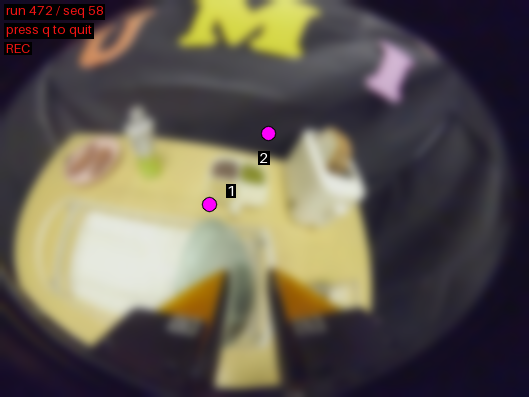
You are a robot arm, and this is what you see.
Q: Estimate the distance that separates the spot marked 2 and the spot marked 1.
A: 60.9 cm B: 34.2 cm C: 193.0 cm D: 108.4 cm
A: B
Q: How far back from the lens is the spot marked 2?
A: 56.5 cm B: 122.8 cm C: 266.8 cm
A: A
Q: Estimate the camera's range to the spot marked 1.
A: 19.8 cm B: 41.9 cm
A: B
